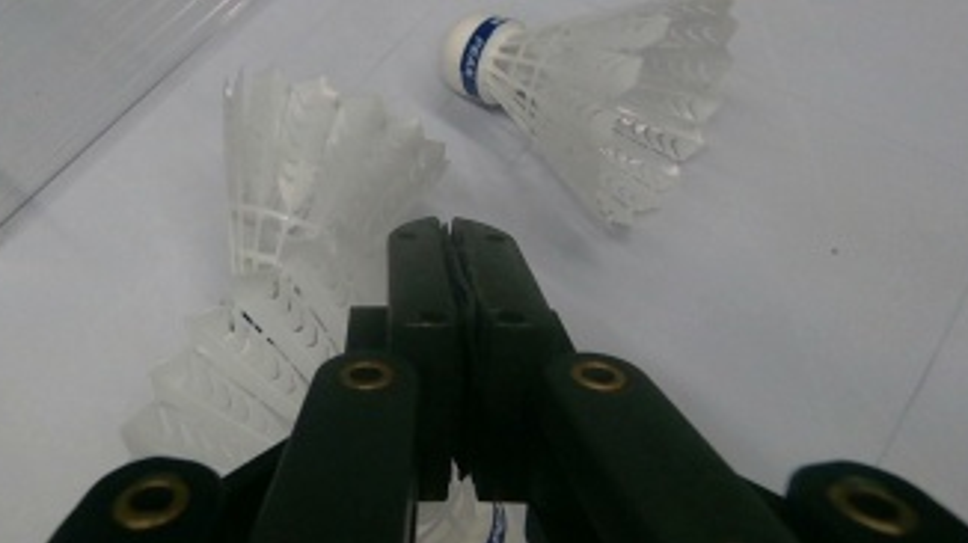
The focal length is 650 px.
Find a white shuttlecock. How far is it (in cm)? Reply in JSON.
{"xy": [601, 81], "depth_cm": 15.1}
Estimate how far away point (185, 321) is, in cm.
18.9
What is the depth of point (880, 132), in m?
0.191
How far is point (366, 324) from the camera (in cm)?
9.3
